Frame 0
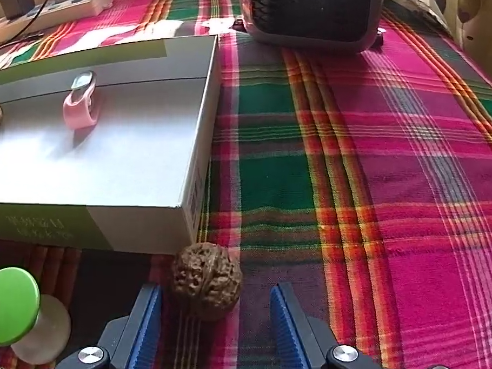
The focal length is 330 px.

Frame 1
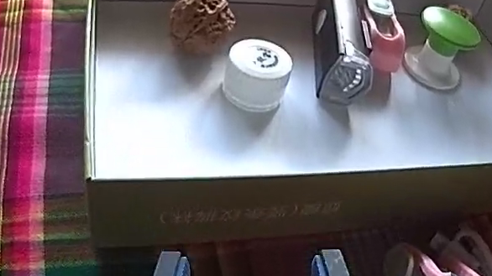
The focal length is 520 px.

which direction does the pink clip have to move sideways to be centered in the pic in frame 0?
right
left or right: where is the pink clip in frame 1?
right
